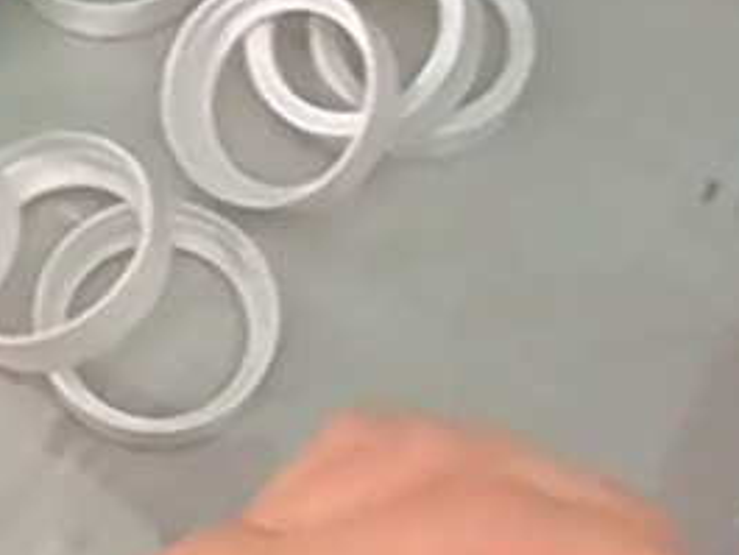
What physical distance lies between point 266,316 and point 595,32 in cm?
10.6

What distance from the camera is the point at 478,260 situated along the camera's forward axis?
41.0 centimetres

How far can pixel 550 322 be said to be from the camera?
0.409 meters

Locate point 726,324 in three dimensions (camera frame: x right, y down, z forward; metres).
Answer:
(0.080, 0.011, 0.411)

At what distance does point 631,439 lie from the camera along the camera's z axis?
402mm

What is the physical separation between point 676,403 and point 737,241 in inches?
1.61

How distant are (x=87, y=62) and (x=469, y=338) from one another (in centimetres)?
10.9

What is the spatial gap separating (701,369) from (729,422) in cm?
1.3

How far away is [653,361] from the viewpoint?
40.9 centimetres

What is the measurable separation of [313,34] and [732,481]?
0.447 ft

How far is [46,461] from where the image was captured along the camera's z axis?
38.3 cm

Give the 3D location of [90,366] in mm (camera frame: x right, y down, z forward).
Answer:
(-61, 20, 390)

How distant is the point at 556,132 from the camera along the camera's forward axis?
420 mm

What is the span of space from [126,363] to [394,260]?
2.56 inches

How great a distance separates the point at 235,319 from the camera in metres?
0.398

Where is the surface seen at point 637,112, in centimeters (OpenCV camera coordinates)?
(6.2, -3.9, 42.3)

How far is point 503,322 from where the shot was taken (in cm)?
40.8

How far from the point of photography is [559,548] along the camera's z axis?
23.5 centimetres
